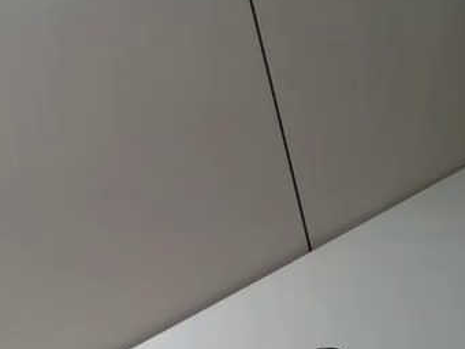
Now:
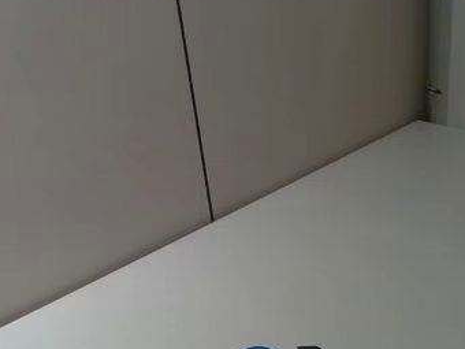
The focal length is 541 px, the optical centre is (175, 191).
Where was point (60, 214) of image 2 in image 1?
[157, 245]
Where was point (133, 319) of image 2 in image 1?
[234, 347]
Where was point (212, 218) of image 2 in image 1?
[310, 247]
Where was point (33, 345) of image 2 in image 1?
out of view
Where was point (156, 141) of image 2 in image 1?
[247, 170]
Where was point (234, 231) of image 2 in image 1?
[334, 258]
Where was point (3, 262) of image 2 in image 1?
[105, 294]
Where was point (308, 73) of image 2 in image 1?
[399, 92]
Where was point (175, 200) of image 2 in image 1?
[270, 228]
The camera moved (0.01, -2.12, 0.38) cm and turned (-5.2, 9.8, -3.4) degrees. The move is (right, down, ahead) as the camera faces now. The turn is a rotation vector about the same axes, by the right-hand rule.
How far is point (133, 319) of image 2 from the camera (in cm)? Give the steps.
In image 1: (234, 347)
Lens distortion: small
Corrected for the turn = (234, 347) rotated by (5.2, -9.8, 3.4) degrees = (133, 295)
Shift in y = 295 - 319 = -24 px
Pixels from centre = 295 - 191 = 104 px
Depth = (focal length * move down - pixels from centre * move ahead) / shift = (541 * (-2.12) - 104 * 0.38) / (-24) = (-1146.92 - 39.52) / (-24) = -1186.44 / (-24) = 49.4 cm
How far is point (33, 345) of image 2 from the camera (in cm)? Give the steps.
In image 1: out of view, so can't triangulate
Depth ~ 48.9 cm
